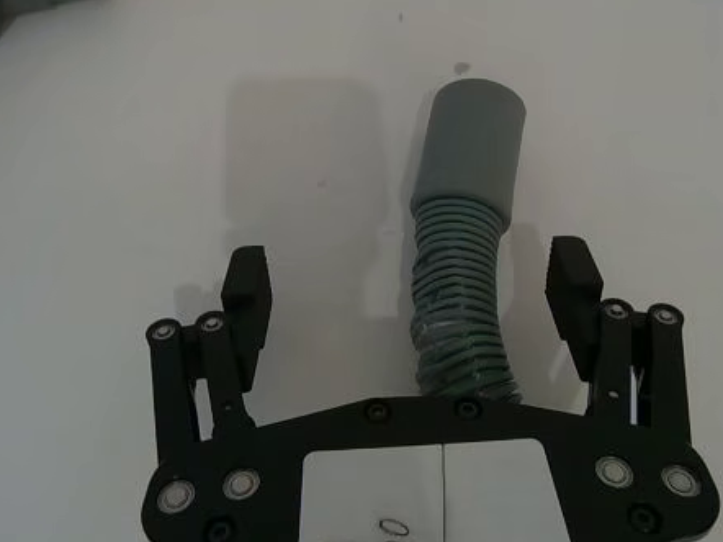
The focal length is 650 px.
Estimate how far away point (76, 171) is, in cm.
18.1
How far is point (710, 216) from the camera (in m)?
0.18
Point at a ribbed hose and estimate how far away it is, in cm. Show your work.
Location: (457, 336)
Edge pixels: (414, 306), (497, 298)
Size in the image = sqrt((497 - 414)**2 + (306 - 298)**2) = 83 px
Physical size ~ 1.9 cm
Distance from the camera = focal length * physical size / size in the image = 650 * 1.9 / 83 = 14.9 cm
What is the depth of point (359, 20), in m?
0.20
